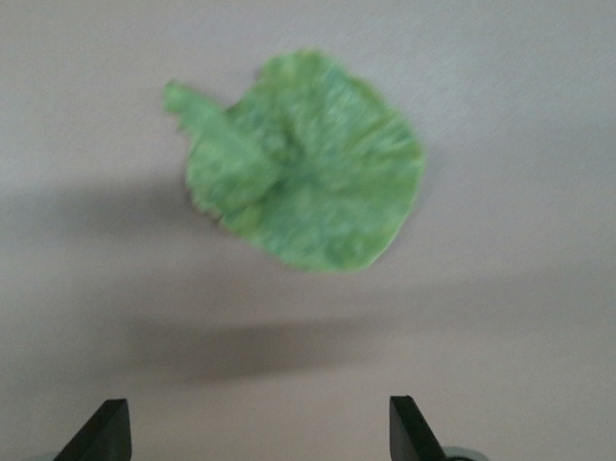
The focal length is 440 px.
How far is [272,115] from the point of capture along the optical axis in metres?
0.231

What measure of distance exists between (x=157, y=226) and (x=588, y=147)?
23.9 cm

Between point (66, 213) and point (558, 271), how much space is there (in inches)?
10.96

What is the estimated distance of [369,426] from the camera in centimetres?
26.9

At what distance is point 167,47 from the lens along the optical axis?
225 mm

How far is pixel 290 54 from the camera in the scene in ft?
0.751

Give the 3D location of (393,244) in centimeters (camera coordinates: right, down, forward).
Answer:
(4.8, 0.8, 25.0)

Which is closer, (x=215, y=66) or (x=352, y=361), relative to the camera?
(x=215, y=66)

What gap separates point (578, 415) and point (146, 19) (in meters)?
0.338

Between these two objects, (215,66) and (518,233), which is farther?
(518,233)

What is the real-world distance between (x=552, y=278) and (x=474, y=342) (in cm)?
5.7

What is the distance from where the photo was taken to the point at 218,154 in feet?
0.744

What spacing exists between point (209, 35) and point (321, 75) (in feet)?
0.199

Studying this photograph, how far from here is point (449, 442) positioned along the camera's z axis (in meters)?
0.273

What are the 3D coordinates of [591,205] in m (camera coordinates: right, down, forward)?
(0.158, -0.014, 0.252)

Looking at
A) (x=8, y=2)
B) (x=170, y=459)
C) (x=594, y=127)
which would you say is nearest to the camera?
(x=8, y=2)

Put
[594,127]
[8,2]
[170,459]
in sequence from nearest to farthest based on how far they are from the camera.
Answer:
[8,2], [594,127], [170,459]

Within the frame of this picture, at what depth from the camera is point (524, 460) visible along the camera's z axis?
27.8 centimetres

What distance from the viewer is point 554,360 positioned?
267 millimetres

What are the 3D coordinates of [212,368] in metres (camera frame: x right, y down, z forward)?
(-0.057, 0.081, 0.257)

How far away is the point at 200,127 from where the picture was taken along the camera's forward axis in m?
0.227

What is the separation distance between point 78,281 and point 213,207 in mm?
91

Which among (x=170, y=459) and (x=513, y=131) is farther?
(x=170, y=459)
